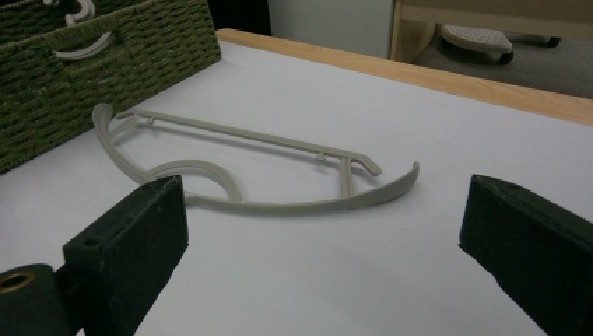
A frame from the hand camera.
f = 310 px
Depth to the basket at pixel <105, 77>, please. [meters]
0.404 m
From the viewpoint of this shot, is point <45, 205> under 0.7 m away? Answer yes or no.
yes
